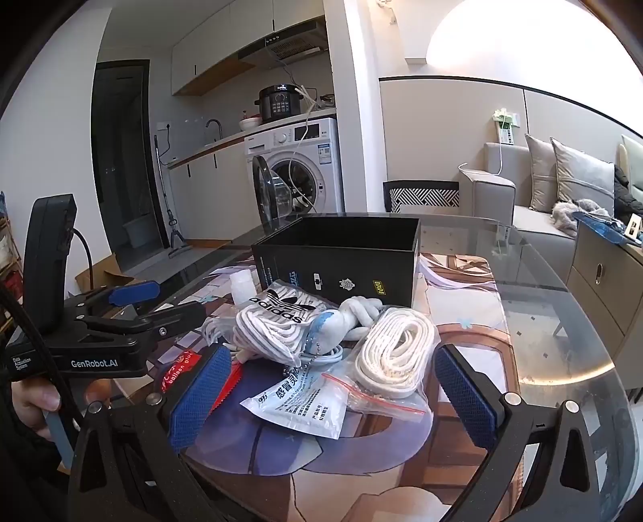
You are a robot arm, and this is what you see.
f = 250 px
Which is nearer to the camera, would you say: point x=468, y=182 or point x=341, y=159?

Point x=468, y=182.

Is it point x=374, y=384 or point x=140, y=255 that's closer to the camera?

Point x=374, y=384.

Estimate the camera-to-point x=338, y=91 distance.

Roughly 101.0 cm.

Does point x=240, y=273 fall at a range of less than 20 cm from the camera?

No.

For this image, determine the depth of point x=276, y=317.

Roughly 17.3 cm.

